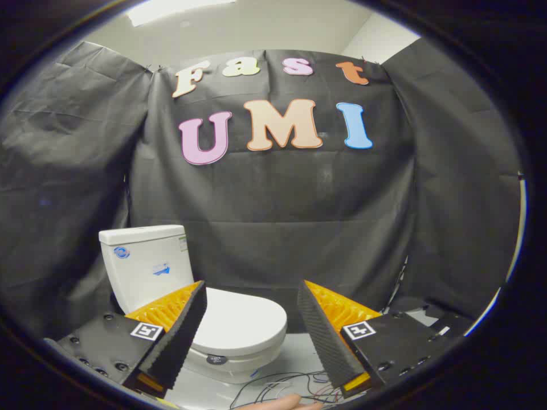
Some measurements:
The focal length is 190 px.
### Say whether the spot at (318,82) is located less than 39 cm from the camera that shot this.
No

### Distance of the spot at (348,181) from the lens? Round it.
83 cm

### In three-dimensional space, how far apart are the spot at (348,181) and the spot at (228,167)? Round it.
57 cm

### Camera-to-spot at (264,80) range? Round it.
79 cm

